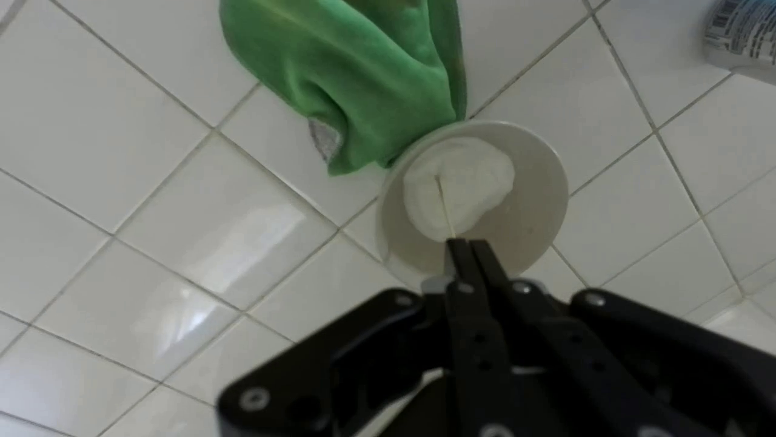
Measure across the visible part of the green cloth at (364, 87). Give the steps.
Physical size ≈ 12.3 cm
Opposite edges: (268, 87), (465, 87)
Apparent size = 465 − 268 = 197 px
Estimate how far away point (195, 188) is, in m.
0.305
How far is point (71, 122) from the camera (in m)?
0.270
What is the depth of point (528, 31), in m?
0.281
